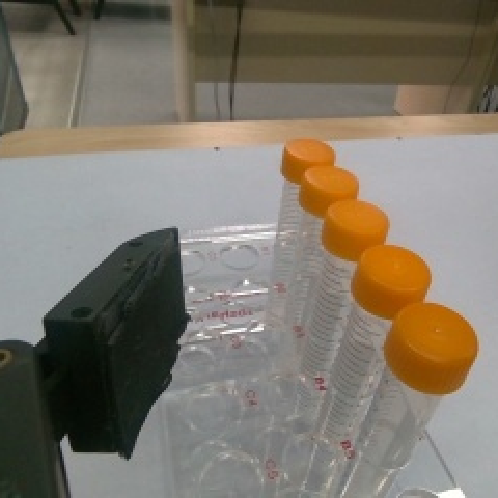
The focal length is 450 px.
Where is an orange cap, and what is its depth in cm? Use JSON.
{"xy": [391, 277], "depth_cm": 12.3}
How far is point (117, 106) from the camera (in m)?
2.115
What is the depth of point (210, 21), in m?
1.412
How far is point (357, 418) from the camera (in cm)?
14.7
